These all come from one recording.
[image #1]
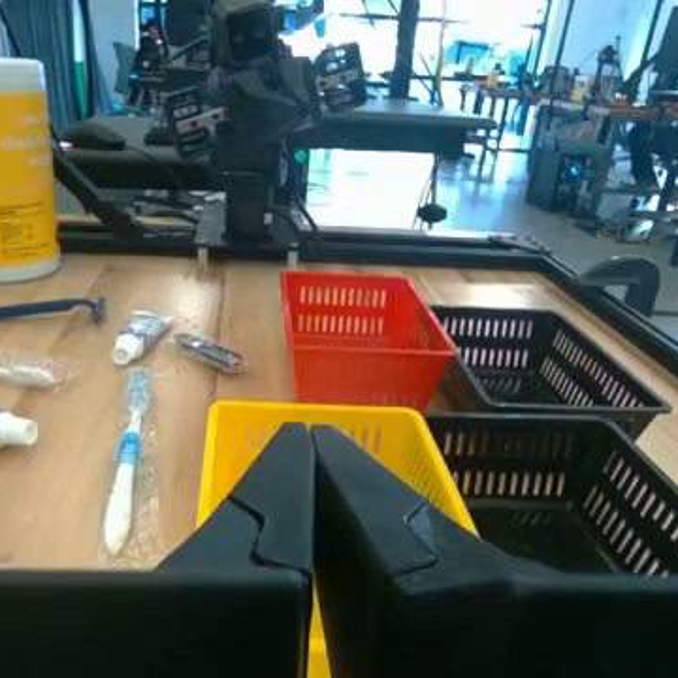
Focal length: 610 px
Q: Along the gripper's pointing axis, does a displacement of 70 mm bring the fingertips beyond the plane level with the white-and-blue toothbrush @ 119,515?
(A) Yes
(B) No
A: (B) No
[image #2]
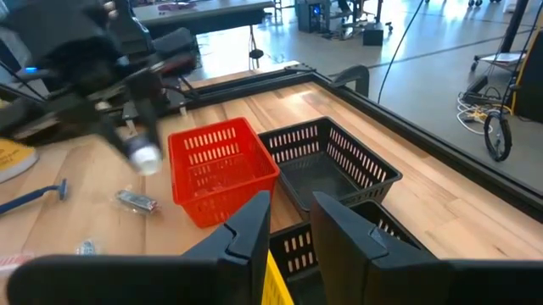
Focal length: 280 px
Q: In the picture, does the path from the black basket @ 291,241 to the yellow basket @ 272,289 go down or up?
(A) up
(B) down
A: (B) down
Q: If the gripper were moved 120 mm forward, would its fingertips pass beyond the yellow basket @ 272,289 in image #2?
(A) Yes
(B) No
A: (A) Yes
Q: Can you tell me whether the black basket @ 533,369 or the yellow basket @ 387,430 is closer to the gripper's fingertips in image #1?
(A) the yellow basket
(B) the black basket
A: (A) the yellow basket
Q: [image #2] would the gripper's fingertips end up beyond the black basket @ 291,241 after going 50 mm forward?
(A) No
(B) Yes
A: (A) No
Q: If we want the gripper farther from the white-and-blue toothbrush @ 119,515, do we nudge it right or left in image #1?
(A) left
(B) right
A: (B) right
